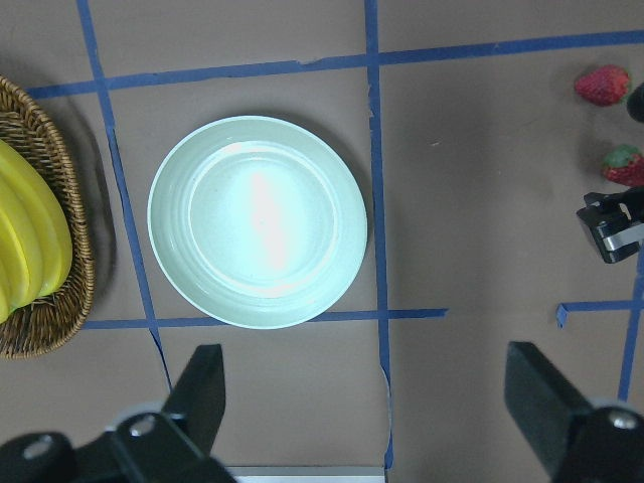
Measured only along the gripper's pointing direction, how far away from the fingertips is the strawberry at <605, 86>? Something like 23.3 centimetres.
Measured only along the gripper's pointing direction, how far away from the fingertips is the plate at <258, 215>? Something like 27.7 centimetres.
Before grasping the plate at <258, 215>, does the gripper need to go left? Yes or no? yes
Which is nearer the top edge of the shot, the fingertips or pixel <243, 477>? The fingertips are closer to the top edge than pixel <243, 477>.
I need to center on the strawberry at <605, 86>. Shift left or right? I'd say right.
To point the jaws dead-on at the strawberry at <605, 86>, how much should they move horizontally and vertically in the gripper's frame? Shift 19.4 centimetres right and 11.3 centimetres up.
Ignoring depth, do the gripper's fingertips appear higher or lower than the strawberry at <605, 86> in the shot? In the shot, the gripper's fingertips appear lower than the strawberry at <605, 86>.
